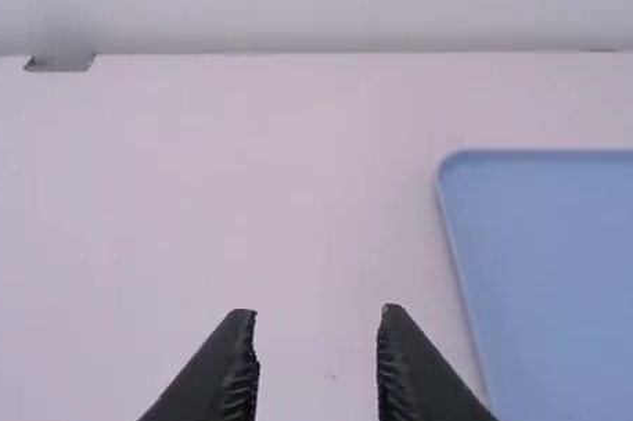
From the fingertips, the distance to the blue tray seen at <604, 272> comes to 33.0 cm.
